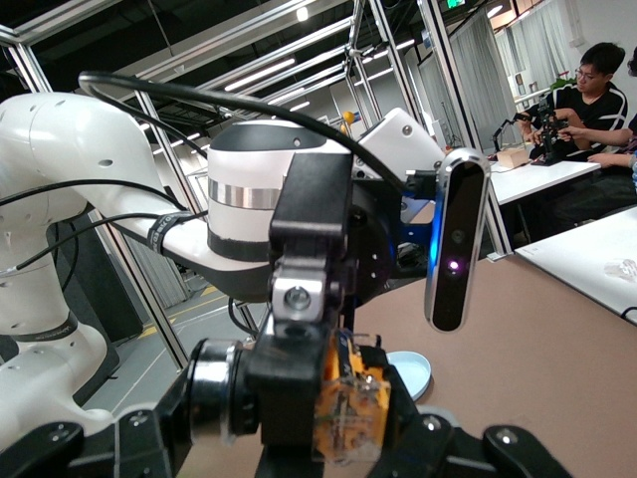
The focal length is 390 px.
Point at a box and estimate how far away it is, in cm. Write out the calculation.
Location: (514, 156)
Opposite edges: (498, 159), (528, 156)
Size in the image = sqrt((528 - 498)**2 + (159 - 156)**2) = 30 px
Physical size ~ 19.3 cm
Depth = focal length * physical size / size in the image = 390 * 19.3 / 30 = 250.9 cm
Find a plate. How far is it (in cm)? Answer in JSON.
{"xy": [412, 365], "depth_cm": 85.2}
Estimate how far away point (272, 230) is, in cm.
13.6
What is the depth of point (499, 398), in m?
0.682
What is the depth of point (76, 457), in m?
0.102
